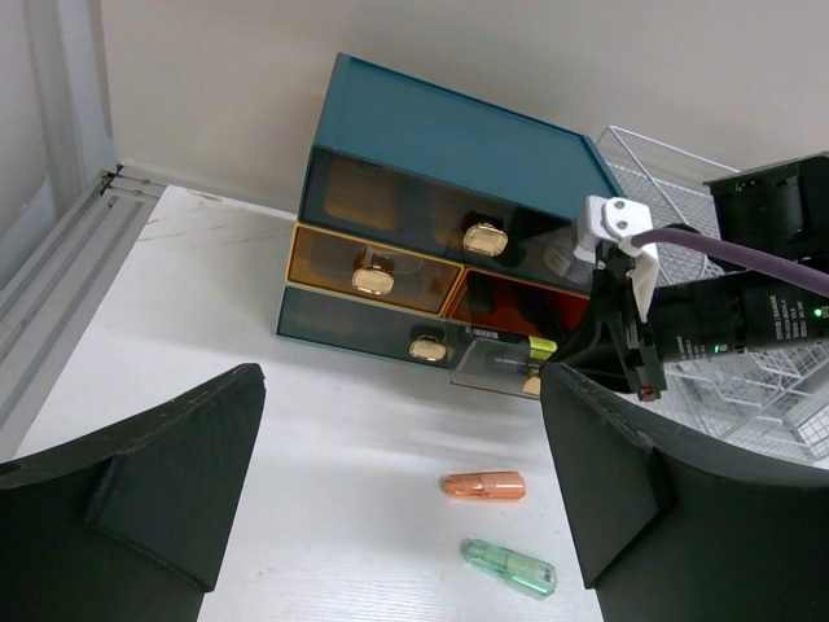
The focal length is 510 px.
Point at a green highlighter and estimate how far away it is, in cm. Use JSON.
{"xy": [527, 573], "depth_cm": 44.0}
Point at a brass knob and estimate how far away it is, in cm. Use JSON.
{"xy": [485, 239], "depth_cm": 45.4}
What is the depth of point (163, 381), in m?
0.469
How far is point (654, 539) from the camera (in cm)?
7.9
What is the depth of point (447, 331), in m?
0.547
